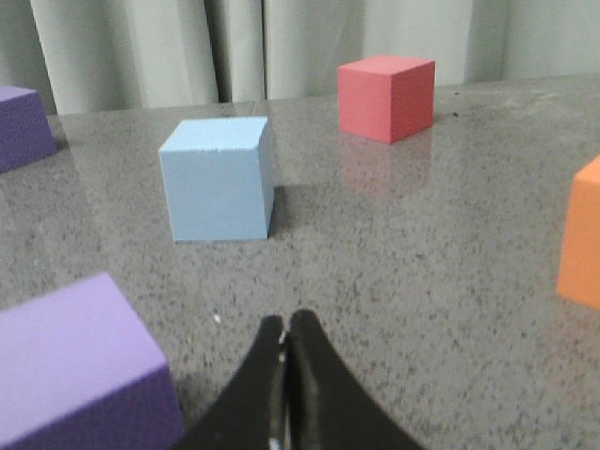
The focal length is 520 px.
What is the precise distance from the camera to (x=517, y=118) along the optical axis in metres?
0.485

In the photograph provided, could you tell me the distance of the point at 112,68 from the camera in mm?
634

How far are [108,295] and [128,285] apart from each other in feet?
0.389

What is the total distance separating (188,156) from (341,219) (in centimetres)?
10.7

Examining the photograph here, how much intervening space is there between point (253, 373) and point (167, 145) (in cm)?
24.4

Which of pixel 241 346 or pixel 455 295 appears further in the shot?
pixel 455 295

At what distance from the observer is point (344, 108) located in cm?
47.8

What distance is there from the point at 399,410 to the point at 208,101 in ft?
1.616

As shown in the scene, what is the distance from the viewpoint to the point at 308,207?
14.24 inches

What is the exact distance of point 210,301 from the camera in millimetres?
276

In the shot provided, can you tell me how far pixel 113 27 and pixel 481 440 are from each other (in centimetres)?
59.3

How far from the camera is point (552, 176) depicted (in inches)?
14.79

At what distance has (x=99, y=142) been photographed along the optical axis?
516 millimetres

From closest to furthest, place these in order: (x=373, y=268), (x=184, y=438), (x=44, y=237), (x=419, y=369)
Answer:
(x=184, y=438) < (x=419, y=369) < (x=373, y=268) < (x=44, y=237)

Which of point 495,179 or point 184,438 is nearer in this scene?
point 184,438

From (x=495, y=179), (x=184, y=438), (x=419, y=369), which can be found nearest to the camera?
(x=184, y=438)

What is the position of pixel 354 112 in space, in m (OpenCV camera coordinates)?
(0.049, -0.101, 0.472)

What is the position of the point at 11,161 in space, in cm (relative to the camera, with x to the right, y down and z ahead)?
(-25.8, -5.7, 46.5)

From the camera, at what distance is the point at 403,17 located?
0.607 meters

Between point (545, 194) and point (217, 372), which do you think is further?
point (545, 194)

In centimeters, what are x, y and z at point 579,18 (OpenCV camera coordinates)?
(31.1, -23.0, 59.2)

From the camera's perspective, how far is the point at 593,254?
239mm

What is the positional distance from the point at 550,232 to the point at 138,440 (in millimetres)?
254
